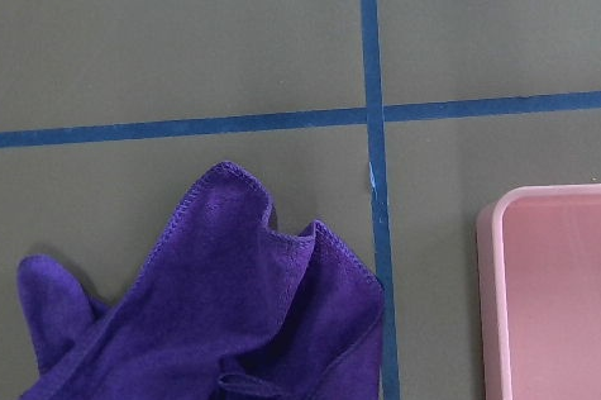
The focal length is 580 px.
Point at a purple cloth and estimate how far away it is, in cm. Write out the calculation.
Location: (206, 353)
Edge pixels: (24, 313), (382, 313)
Size in the image = 382 - 24 = 358 px
Physical size ≈ 21.9 cm
Distance = focal length × physical size / size in the image = 580 × 21.9 / 358 = 35.5 cm
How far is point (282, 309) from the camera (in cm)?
33.1
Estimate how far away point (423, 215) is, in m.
0.353
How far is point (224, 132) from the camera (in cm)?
36.3
